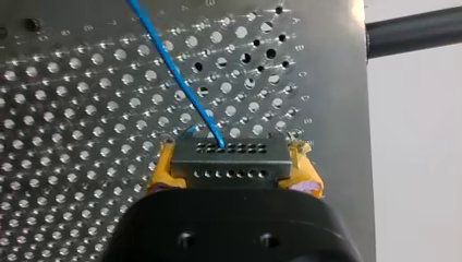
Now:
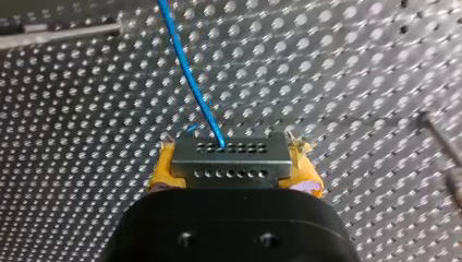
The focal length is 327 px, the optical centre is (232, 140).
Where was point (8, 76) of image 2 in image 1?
out of view
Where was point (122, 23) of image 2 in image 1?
out of view
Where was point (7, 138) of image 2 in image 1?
out of view
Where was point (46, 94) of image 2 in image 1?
out of view
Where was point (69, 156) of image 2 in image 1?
out of view
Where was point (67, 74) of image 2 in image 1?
out of view
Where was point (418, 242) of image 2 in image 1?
out of view
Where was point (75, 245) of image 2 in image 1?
out of view
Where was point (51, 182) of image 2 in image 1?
out of view
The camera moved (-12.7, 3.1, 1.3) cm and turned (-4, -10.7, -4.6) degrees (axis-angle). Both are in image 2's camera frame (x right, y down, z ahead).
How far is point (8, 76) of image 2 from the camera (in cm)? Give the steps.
In image 1: out of view, so can't triangulate
Depth ≈ 42.7 cm
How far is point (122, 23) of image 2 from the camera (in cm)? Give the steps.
In image 1: out of view, so can't triangulate
Depth ≈ 35.7 cm
